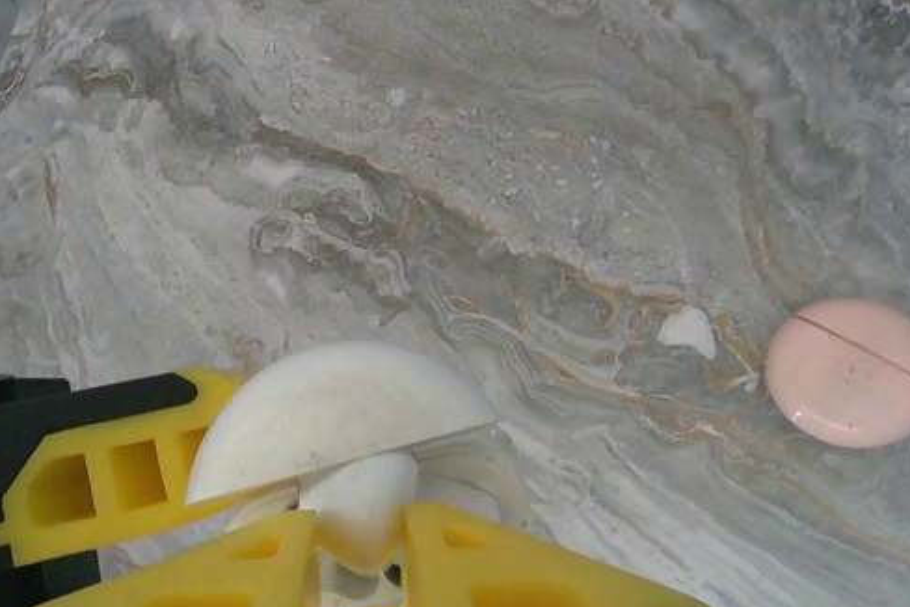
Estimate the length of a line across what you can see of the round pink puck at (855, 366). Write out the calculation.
Actual span: about 4.9 cm
Endpoints: (855, 298), (855, 447)
Span in the image = 447 - 298 = 149 px
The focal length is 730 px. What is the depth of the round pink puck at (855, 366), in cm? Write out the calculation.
Distance = focal length * actual span / span in the image = 730 * 4.9 / 149 = 24.0 cm
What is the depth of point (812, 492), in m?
0.252
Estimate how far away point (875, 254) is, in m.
0.256
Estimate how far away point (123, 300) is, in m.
0.441
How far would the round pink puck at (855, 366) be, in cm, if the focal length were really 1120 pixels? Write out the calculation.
Distance = focal length * actual span / span in the image = 1120 * 4.9 / 149 = 36.8 cm
